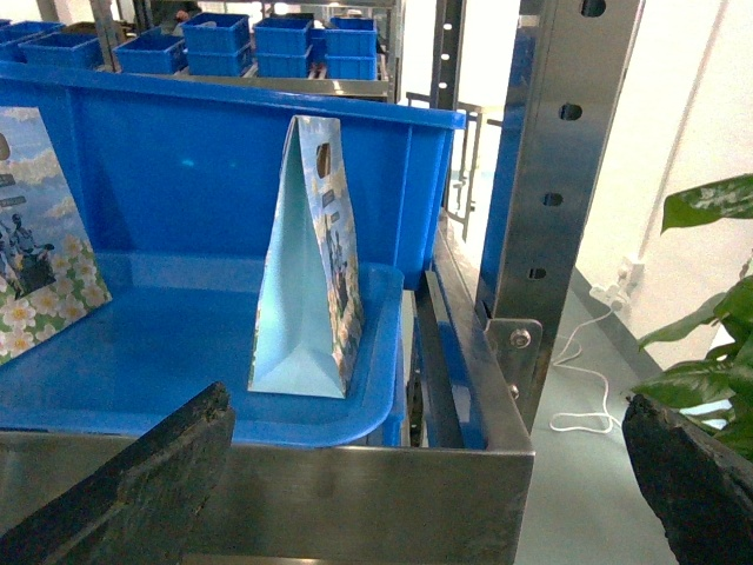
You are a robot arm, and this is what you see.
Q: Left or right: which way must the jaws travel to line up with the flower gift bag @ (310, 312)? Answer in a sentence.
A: For alignment with the flower gift bag @ (310, 312), the direction of travel is left.
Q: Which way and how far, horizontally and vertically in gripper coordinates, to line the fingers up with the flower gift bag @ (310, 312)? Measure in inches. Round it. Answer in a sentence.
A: The gripper should go 2 in to the left and 3 in down.
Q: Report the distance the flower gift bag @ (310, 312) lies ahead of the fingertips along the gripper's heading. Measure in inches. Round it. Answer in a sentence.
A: In the pointing direction, the distance still to close between the jaws and the flower gift bag @ (310, 312) is 6 in.
